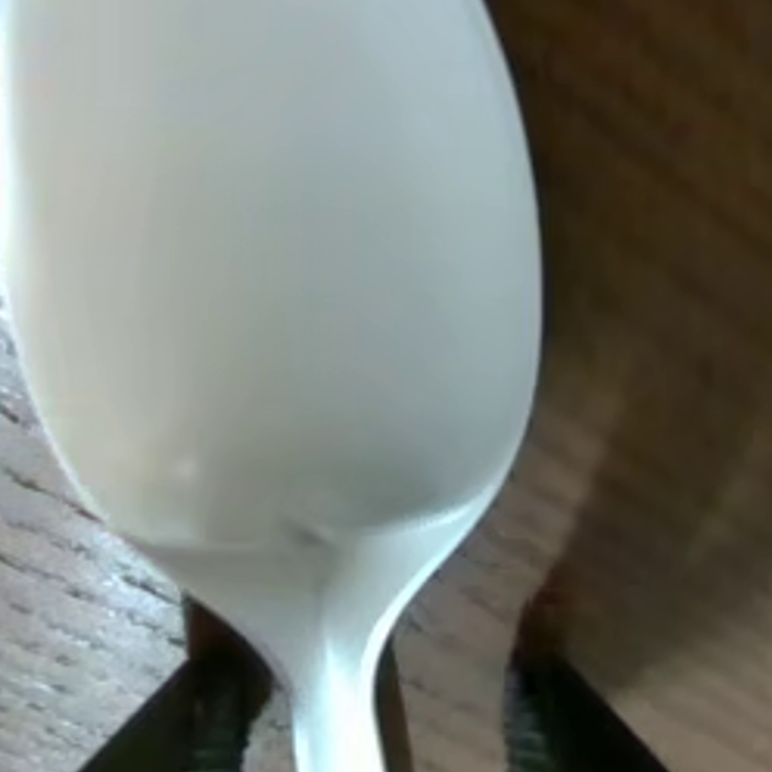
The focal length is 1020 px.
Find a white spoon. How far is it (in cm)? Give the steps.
Position in the image: (263, 191)
Edges: (22, 360), (535, 332)
Apparent span = √((535 - 22)² + (360 - 332)²) = 514 px
Actual span ≈ 3.7 cm
Distance from the camera = focal length · actual span / apparent span = 1020 · 3.7 / 514 = 7.3 cm
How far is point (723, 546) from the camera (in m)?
0.09
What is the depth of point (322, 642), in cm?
8.7
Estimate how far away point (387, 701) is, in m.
0.10
